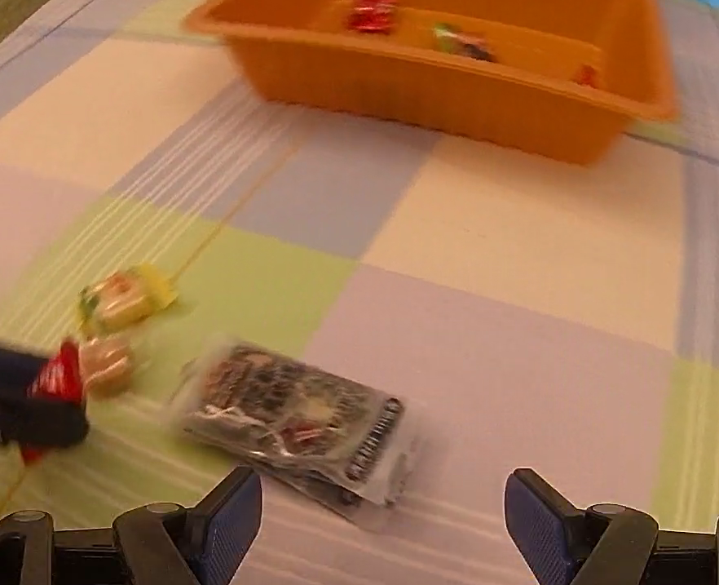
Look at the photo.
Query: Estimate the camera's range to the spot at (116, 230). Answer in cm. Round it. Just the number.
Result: 28
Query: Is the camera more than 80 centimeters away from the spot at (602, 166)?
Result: No.
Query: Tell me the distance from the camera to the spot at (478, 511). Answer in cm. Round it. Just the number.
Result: 19
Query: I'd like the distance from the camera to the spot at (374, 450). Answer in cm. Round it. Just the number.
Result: 19
